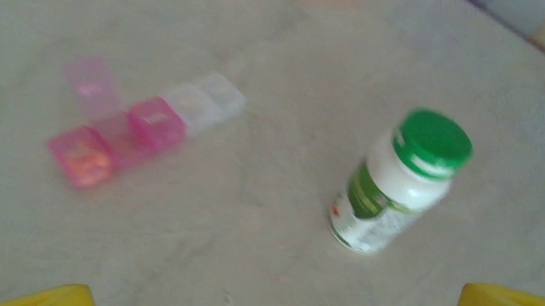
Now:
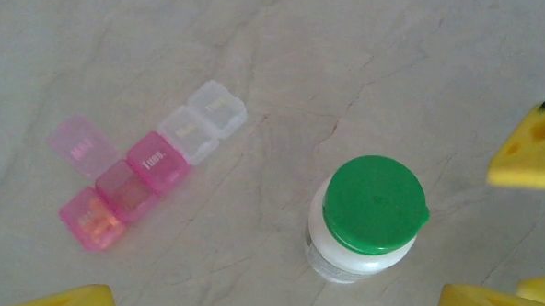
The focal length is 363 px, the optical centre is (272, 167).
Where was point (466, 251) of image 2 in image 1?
[413, 248]
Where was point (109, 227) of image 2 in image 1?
[96, 167]
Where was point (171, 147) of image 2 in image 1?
[174, 112]
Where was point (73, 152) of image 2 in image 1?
[81, 88]
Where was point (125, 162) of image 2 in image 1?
[126, 114]
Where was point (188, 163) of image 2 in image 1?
[186, 129]
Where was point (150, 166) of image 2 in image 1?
[151, 122]
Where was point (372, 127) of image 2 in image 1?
[342, 143]
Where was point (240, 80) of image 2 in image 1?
[236, 85]
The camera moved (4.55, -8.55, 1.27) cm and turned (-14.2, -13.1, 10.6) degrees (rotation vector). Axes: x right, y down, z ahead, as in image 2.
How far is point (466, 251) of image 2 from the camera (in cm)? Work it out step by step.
Match in image 1: (413, 248)
Lens distortion: small
Corrected for the turn = (413, 248) rotated by (14.2, 13.1, -10.6) degrees = (522, 123)
Parallax in y = 123 − 251 = -128 px
Pixels from centre = 123 − 167 = -44 px
Depth = (focal length × move down − pixels from centre × move ahead) ÷ parallax = (363 × (-8.55) − (-44) × 1.27) ÷ (-128) = (-3103.65 − (-55.88)) ÷ (-128) = -3047.77 ÷ (-128) = 23.8 cm
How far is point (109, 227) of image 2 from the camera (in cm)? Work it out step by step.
Match in image 1: (96, 167)
Lens distortion: small
Corrected for the turn = (96, 167) rotated by (14.2, 13.1, -10.6) degrees = (182, 103)
Parallax in y = 103 − 227 = -124 px
Pixels from centre = 103 − 167 = -64 px
Depth = (focal length × move down − pixels from centre × move ahead) ÷ parallax = (363 × (-8.55) − (-64) × 1.27) ÷ (-124) = (-3103.65 − (-81.28)) ÷ (-124) = -3022.37 ÷ (-124) = 24.4 cm
